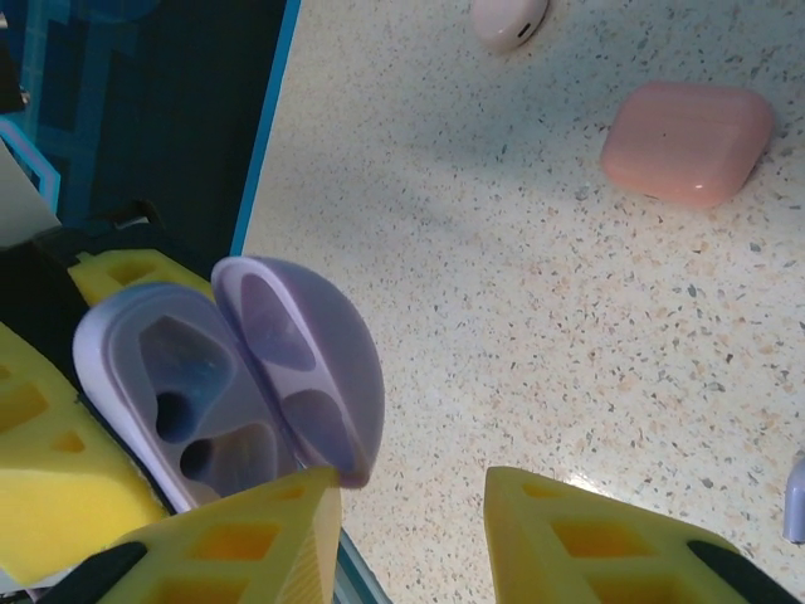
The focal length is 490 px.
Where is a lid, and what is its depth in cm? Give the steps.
Position in the image: (306, 336)
Edges: (260, 258), (372, 466)
Size in pixels = √((372 - 260)² + (466 - 258)²) = 236 px
Actual size ≈ 4.2 cm
Distance from the camera = focal length × actual size / size in pixels = 490 × 4.2 / 236 = 8.7 cm
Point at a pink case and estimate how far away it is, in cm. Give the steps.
Position in the image: (686, 144)
Edges: (614, 122), (757, 157)
Size in pixels = √((757 - 614)² + (157 - 122)²) = 147 px
Actual size ≈ 5.6 cm
Distance from the camera = focal length × actual size / size in pixels = 490 × 5.6 / 147 = 18.7 cm
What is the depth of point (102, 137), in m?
0.568
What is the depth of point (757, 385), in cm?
17.6
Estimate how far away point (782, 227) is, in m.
0.175
